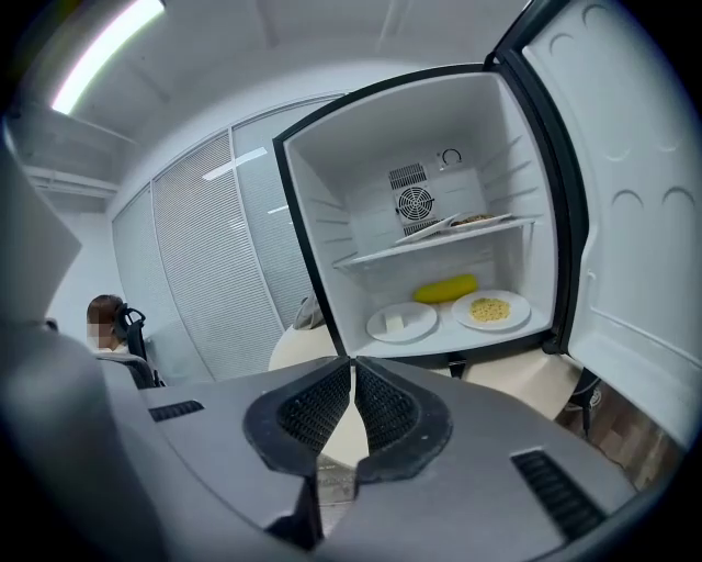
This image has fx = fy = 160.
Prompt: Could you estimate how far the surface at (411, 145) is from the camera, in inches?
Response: 12.6 inches

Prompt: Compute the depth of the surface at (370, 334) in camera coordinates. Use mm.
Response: 336 millimetres

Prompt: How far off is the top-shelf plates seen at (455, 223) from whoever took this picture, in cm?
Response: 25.1 centimetres

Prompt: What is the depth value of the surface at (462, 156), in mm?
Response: 306 millimetres

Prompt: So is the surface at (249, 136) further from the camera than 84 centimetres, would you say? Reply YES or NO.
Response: YES

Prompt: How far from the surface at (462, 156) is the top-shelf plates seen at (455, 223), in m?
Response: 0.225 metres

